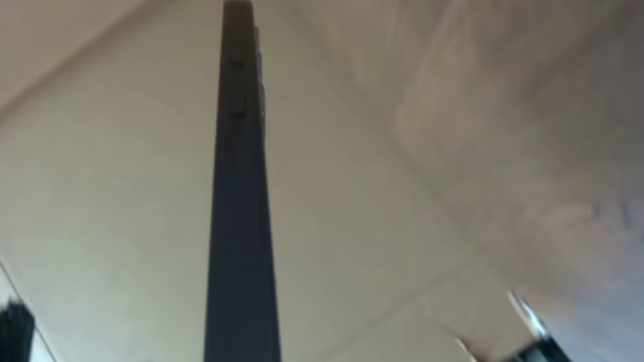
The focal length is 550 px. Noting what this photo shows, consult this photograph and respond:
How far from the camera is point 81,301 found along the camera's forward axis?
34.91 inches

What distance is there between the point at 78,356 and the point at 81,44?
0.52 meters

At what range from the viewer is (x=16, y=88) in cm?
85.3

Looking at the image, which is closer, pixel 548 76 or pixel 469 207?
pixel 548 76

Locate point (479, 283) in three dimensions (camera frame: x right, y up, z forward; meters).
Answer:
(0.235, -0.156, 0.855)

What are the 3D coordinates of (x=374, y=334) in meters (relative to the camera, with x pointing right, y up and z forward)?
(0.079, -0.238, 0.853)

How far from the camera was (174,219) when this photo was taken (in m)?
0.89

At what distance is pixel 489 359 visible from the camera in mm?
845

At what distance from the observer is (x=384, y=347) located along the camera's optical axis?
85.1 centimetres

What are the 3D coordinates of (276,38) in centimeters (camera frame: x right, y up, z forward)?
(-7.7, 23.2, 90.4)

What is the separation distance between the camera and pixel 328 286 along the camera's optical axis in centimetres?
86.1

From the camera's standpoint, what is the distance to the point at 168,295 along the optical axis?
87.7cm

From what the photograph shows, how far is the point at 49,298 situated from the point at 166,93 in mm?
407

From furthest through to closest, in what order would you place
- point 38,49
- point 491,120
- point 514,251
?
point 38,49 > point 514,251 > point 491,120

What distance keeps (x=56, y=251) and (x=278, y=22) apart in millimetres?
540

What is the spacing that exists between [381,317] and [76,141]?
589 mm

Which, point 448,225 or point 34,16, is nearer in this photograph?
point 34,16

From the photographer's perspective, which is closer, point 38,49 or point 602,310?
point 602,310

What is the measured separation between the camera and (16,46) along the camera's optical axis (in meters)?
0.75

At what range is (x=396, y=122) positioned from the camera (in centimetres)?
75.4

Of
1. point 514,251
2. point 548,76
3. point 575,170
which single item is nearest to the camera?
point 548,76

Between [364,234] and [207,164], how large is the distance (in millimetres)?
278

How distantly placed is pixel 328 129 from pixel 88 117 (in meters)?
0.41
